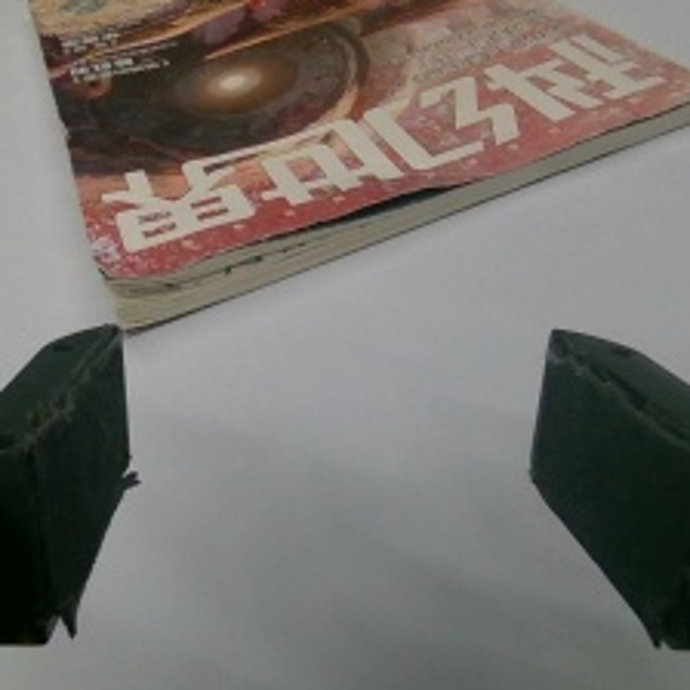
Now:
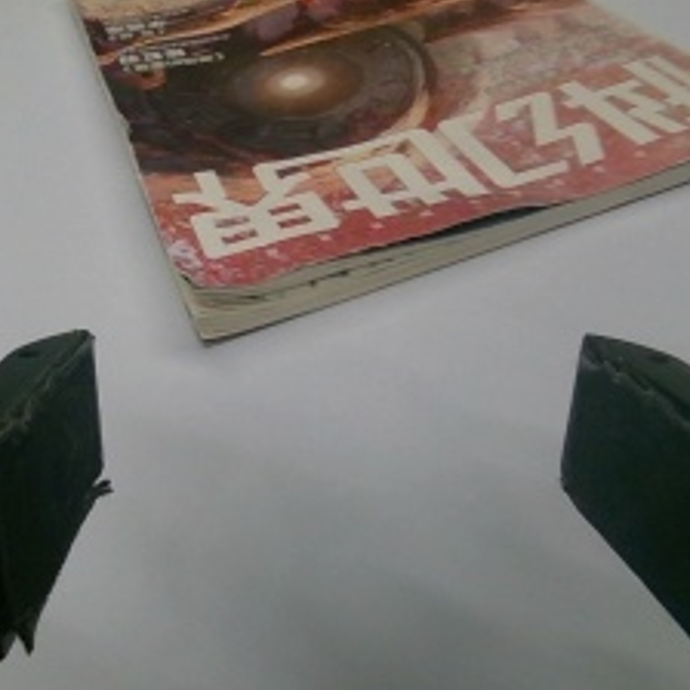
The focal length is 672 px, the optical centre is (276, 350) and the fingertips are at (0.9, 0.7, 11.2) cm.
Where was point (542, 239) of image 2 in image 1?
[459, 217]
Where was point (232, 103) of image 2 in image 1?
[171, 106]
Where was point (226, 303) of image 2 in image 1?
[143, 293]
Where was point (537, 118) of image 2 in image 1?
[460, 102]
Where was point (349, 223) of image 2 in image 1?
[265, 211]
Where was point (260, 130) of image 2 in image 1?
[193, 130]
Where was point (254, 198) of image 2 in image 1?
[178, 194]
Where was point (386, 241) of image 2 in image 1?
[296, 227]
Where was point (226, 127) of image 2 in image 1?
[161, 129]
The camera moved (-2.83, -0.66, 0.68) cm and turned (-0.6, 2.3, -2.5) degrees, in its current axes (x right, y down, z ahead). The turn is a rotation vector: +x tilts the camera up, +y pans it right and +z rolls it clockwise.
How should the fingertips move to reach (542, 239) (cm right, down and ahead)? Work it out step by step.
Same point in image 1: (459, 217)
Lens distortion: small
With the camera's turn undone = (459, 217) rotated by (0.6, -2.3, 2.5) degrees = (436, 219)
Disparity in x = 436 - 542 = -106 px
Pixels from centre = 436 - 276 = 160 px
Depth = (focal length · move right - pixels from centre · move ahead) / disparity = (672 · (-2.83) - 160 · 0.68) / (-106) = (-1901.76 - 108.8) / (-106) = -2010.56 / (-106) = 19.0 cm
Right of the camera = (x - centre x) · depth / focal length = (542 - 276) · 19.0 / 672 = 7.5 cm
Down from the camera = (y - centre y) · depth / focal length = (239 - 350) · 19.0 / 672 = -3.1 cm
From the fingertips = (right, down, depth) - fingertips = (7.5, -3.1, 19.0) - (0.9, 0.7, 11.2) = (6.6, -3.8, 7.8) cm
Between the fingers? no
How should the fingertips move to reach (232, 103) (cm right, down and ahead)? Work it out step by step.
Same point in image 1: (171, 106)
Lens distortion: small
With the camera's turn undone = (171, 106) rotated by (0.6, -2.3, 2.5) degrees = (154, 91)
Disparity in x = 154 - 232 = -78 px
Pixels from centre = 154 - 276 = -122 px
Depth = (focal length · move right - pixels from centre · move ahead) / disparity = (672 · (-2.83) - (-122) · 0.68) / (-78) = (-1901.76 - (-82.96)) / (-78) = -1818.8 / (-78) = 23.3 cm
Right of the camera = (x - centre x) · depth / focal length = (232 - 276) · 23.3 / 672 = -1.5 cm
Down from the camera = (y - centre y) · depth / focal length = (103 - 350) · 23.3 / 672 = -8.6 cm
From the fingertips = (right, down, depth) - fingertips = (-1.5, -8.6, 23.3) - (0.9, 0.7, 11.2) = (-2.4, -9.3, 12.1) cm
Between the fingers? no
